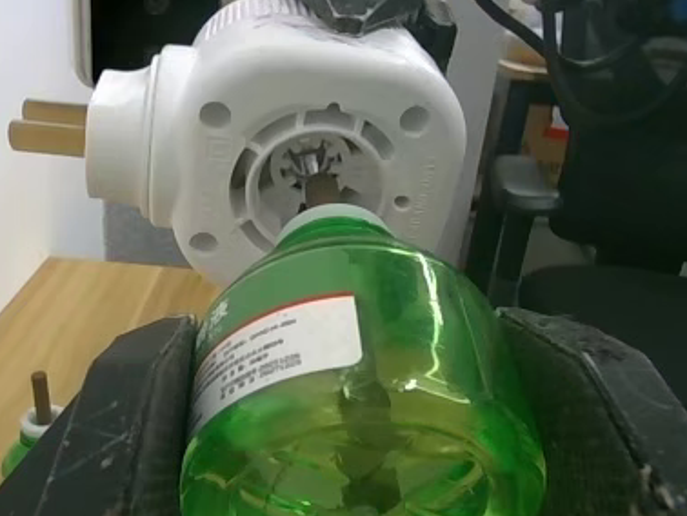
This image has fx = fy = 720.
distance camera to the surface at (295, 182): 140 mm
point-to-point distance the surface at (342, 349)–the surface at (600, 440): 26 mm
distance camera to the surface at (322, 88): 126 mm
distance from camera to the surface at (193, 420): 80 mm
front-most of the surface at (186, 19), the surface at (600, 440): The surface at (600, 440)
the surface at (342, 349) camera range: 76 mm
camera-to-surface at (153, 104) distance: 129 mm
